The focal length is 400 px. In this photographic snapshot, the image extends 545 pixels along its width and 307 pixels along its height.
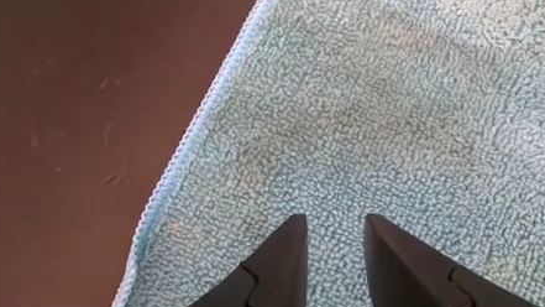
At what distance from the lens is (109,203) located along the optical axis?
0.459 ft

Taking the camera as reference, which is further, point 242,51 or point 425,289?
point 242,51

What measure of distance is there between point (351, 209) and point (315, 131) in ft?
0.10

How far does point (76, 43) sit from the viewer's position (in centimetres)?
15.0

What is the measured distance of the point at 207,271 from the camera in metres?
0.13

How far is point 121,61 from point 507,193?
143mm

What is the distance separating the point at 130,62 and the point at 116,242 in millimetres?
63

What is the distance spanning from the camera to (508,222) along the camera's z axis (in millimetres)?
128

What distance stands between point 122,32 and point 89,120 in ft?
0.11

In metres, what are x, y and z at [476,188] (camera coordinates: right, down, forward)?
(0.070, 0.012, 0.131)

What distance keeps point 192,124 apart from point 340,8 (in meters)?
0.07

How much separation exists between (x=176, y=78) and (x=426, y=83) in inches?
3.55

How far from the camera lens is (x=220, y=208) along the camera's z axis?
0.14 m

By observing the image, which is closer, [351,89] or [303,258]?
[303,258]

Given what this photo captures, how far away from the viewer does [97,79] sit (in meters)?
0.15

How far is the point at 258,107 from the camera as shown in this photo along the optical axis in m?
0.14

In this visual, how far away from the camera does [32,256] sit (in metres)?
0.14

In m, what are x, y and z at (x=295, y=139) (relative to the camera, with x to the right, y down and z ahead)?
(0.009, -0.005, 0.141)

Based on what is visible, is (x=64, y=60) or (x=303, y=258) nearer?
(x=303, y=258)

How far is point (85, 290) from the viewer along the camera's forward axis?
5.32 inches

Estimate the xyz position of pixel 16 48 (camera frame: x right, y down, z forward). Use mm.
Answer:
(-91, -37, 150)
